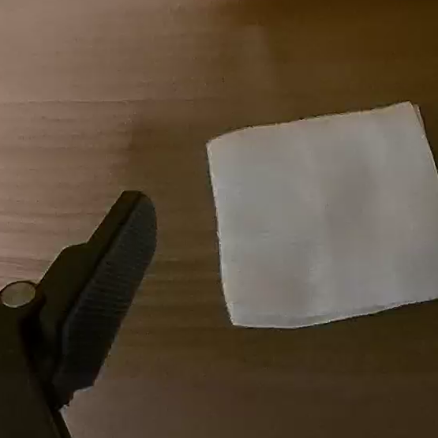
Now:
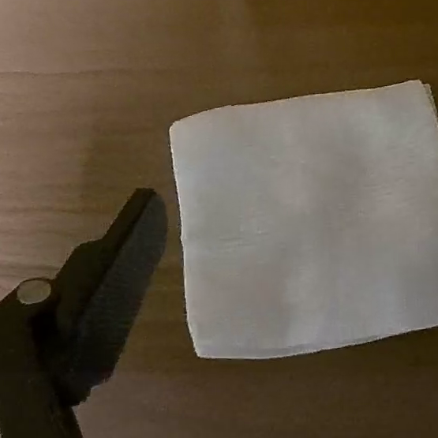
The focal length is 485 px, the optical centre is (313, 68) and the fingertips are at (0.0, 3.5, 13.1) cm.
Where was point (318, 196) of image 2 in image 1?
[330, 198]
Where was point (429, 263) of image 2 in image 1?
[421, 250]
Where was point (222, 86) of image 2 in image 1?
[247, 111]
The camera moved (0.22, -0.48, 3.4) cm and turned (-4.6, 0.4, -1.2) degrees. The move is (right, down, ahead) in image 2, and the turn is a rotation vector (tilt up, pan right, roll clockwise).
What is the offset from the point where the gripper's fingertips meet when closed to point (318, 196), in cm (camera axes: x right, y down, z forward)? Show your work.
Same point in image 1: (330, 198)
Lens distortion: small
Without the rotation = (330, 198) rotated by (4.6, -0.4, 1.2) degrees = (324, 157)
Shift in y = 157 - 196 = -39 px
Pixels from centre = 157 - 68 = 89 px
Depth = (focal length × move down - pixels from centre × move ahead) / shift = (485 × (-0.48) - 89 × 3.4) / (-39) = (-232.8 - 302.6) / (-39) = -535.4 / (-39) = 13.7 cm
Right of the camera = (x - centre x) × depth / focal length = (318 - 313) × 13.7 / 485 = 0.1 cm
Down from the camera = (y - centre y) × depth / focal length = (196 - 68) × 13.7 / 485 = 3.6 cm
Offset = (right, down, depth) - fingertips = (0.1, 3.6, 13.7) - (0.0, 3.5, 13.1) = (0.1, 0.1, 0.6) cm
Between the fingers? maybe
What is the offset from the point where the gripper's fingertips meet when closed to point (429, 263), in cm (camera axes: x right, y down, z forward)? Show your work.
Same point in image 1: (421, 250)
Lens distortion: large, but it mostly cancels out here
Without the rotation = (421, 250) rotated by (4.6, -0.4, 1.2) degrees = (411, 209)
Shift in y = 209 - 263 = -54 px
Pixels from centre = 209 - 68 = 141 px
Depth = (focal length × move down - pixels from centre × move ahead) / shift = (485 × (-0.48) - 141 × 3.4) / (-54) = (-232.8 - 479.4) / (-54) = -712.2 / (-54) = 13.2 cm
Right of the camera ≈ 3.4 cm
Down from the camera ≈ 5.7 cm
Offset = (right, down, depth) - fingertips = (3.4, 5.7, 13.2) - (0.0, 3.5, 13.1) = (3.4, 2.2, 0.1) cm
Between the fingers? no
